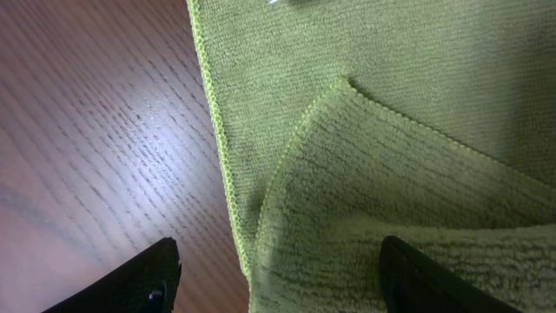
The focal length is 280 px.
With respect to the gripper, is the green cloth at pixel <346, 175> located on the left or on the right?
right
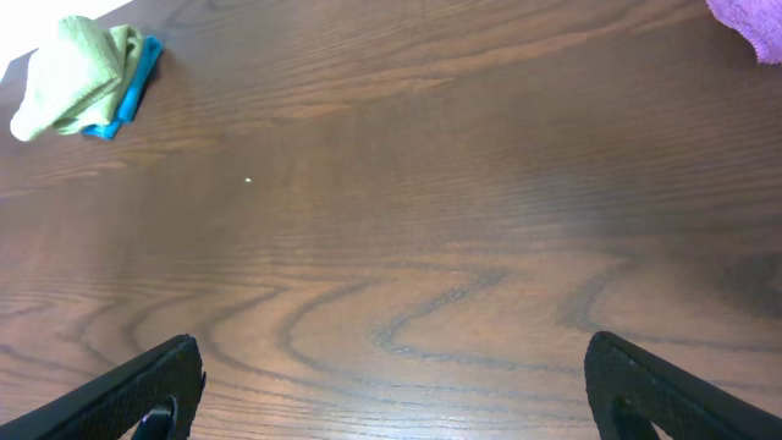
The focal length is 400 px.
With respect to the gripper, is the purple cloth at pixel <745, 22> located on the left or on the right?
right
